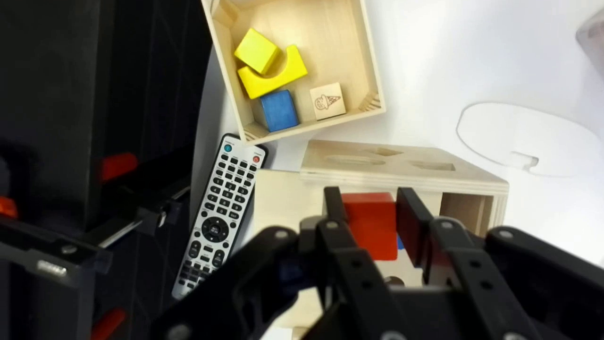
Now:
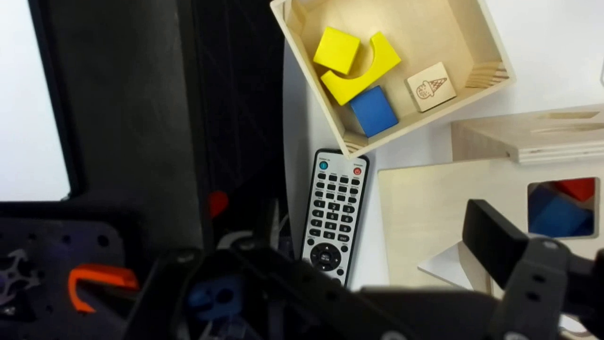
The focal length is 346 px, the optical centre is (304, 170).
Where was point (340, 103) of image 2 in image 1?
[251, 97]
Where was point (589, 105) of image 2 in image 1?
[446, 144]
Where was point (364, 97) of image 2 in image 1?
[273, 97]
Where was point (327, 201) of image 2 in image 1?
[225, 180]
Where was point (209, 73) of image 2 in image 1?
[160, 38]
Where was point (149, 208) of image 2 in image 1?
[42, 149]
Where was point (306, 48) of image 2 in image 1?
[232, 41]
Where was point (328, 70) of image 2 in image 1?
[245, 65]
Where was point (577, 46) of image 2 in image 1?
[445, 96]
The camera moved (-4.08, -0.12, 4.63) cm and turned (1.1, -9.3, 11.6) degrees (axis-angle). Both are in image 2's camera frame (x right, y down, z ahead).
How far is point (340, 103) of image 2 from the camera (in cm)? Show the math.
Match in image 1: (251, 97)
Lens distortion: small
Corrected for the turn = (251, 97) rotated by (-1.1, 9.3, -11.6) degrees = (295, 111)
Shift in x = 295 − 340 = -45 px
Pixels from centre = 295 − 304 = -9 px
Depth = (focal length × move right − pixels from centre × move ahead) / shift = (346 × (-4.08) − (-9) × 4.63) / (-45) = (-1411.68 − (-41.67)) / (-45) = -1370.01 / (-45) = 30.4 cm
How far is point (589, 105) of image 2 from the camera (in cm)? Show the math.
Match in image 1: (446, 144)
Lens distortion: small
Corrected for the turn = (446, 144) rotated by (-1.1, 9.3, -11.6) degrees = (508, 112)
Shift in x = 508 − 589 = -81 px
Pixels from centre = 508 − 304 = 204 px
Depth = (focal length × move right − pixels from centre × move ahead) / shift = (346 × (-4.08) − 204 × 4.63) / (-81) = (-1411.68 − 944.52) / (-81) = -2356.2 / (-81) = 29.1 cm
